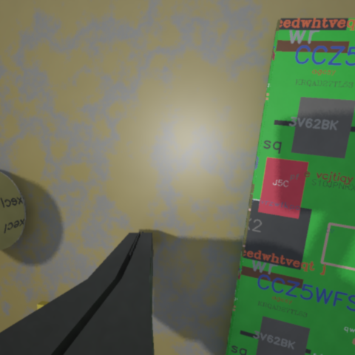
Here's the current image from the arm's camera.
- In three-dimensional space, how far apart are the point at (246, 21) and the book @ (336, 194)?
- ~8.9 centimeters
- Could you estimate how far the book @ (336, 194) is from the camera?
- ~10.1 centimeters
- The point at (246, 21) and the point at (46, 28): which is further from the camera?
- the point at (46, 28)
- what depth is the point at (181, 248) at
- ~13.3 centimeters
- What's the depth to the point at (93, 25)?
- ~13.4 centimeters
- distance from camera to the point at (125, 145)?
- ~13.6 centimeters
- Where along the depth axis is the point at (58, 176), counting from the camera?
- ~15.0 centimeters
- What depth does the camera see the point at (66, 85) at?
- ~14.2 centimeters
